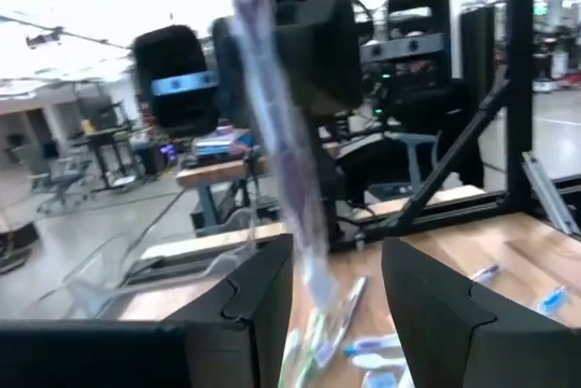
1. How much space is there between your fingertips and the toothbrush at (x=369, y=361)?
around 11.5 inches
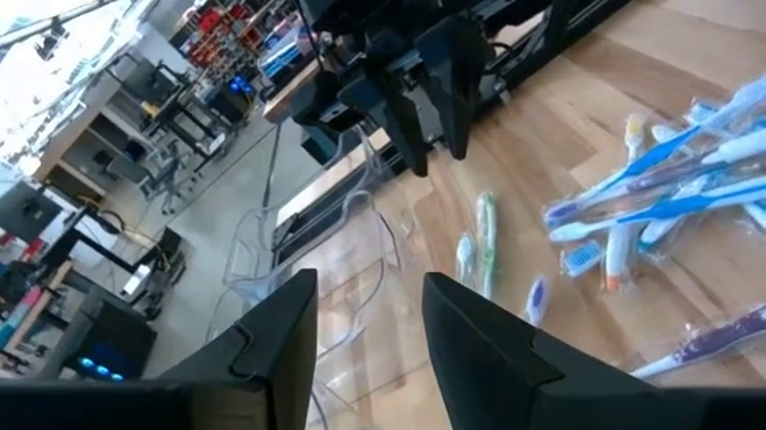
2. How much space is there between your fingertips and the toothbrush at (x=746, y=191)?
around 12.2 inches
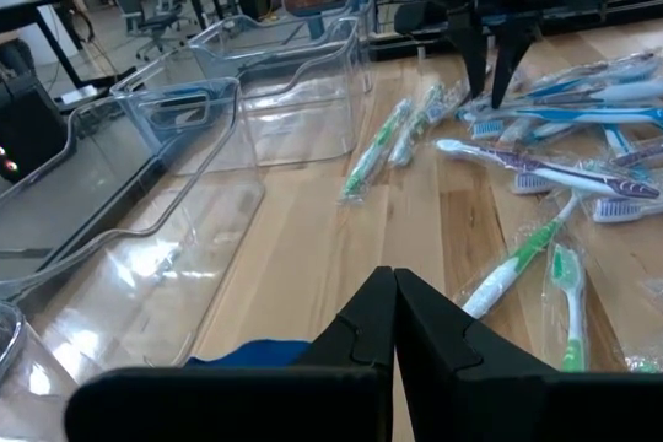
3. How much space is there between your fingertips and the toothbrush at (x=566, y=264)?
around 7.1 inches
